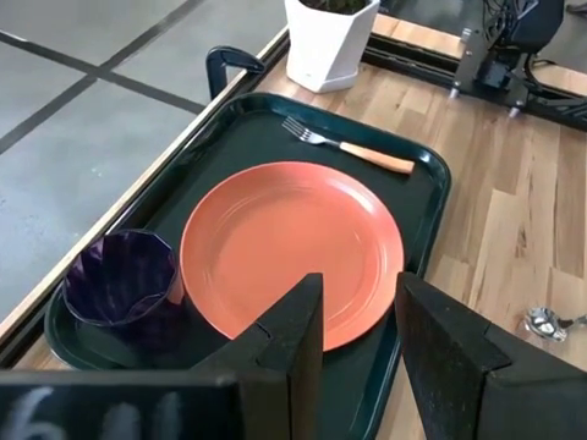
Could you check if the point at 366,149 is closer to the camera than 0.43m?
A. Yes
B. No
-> B.
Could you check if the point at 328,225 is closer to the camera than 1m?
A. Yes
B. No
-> A.
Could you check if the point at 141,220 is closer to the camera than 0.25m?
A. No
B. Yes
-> A.
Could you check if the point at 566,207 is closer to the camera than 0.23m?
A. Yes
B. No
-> B.
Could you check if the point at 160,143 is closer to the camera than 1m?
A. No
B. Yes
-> A.
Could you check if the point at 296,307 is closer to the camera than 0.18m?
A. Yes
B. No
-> A.
